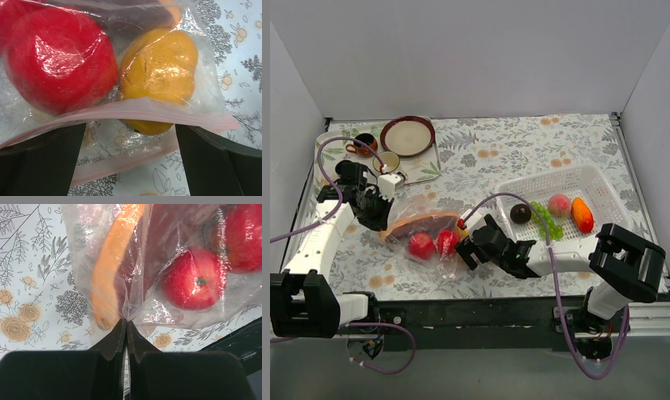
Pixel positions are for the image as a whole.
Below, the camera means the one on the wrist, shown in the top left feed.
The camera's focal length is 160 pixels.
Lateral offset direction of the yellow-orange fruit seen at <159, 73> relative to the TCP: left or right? Right.
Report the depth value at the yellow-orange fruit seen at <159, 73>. 5.1 in.
